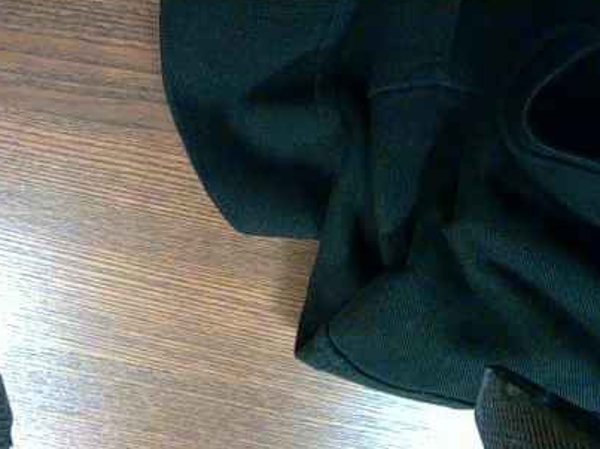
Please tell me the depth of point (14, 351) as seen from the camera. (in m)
0.20 metres
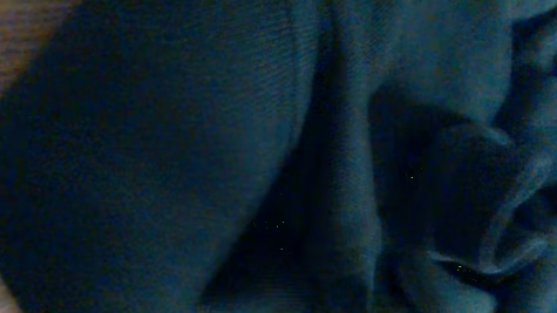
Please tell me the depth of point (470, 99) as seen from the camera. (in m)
0.14 metres
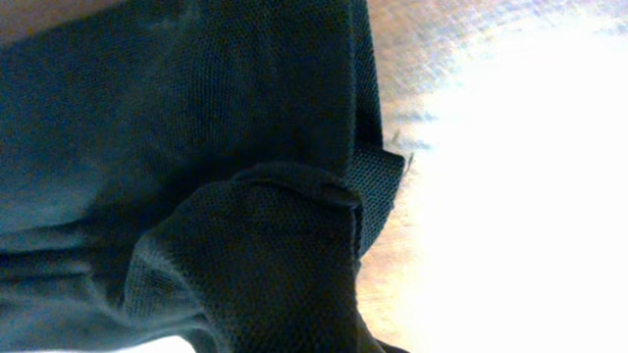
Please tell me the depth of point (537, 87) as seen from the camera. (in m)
0.09 metres
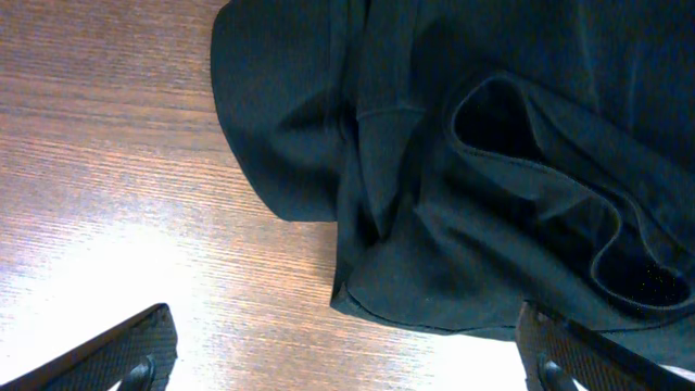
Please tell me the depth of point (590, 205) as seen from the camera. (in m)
0.16 metres
